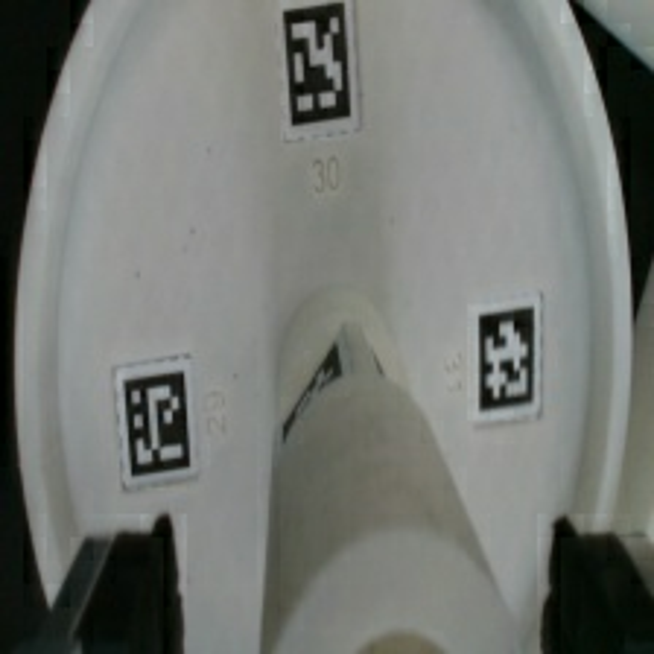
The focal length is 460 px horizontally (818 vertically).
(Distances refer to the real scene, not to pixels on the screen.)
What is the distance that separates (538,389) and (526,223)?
0.035 metres

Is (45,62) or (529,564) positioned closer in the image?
(45,62)

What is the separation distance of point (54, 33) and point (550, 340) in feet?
0.585

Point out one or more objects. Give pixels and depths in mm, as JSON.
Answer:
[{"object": "post", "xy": [366, 483], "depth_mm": 75}, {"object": "disc", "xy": [176, 205], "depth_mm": 152}]

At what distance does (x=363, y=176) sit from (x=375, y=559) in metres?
0.101

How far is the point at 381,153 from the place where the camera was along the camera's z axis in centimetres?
15.6

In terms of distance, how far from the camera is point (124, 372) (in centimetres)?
15.7

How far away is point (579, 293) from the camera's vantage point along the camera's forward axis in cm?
16.7

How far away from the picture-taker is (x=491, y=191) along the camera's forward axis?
0.527 ft

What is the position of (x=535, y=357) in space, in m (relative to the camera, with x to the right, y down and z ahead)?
(0.075, 0.007, 0.169)

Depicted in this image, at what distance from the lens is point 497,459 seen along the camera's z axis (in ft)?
0.566

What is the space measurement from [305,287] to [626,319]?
110 millimetres

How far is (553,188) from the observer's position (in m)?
0.162

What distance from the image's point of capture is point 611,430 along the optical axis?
0.164 metres

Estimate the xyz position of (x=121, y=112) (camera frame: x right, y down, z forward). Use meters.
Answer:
(-0.067, -0.037, 0.147)

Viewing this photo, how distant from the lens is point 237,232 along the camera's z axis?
15.5 cm

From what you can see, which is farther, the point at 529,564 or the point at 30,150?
the point at 529,564
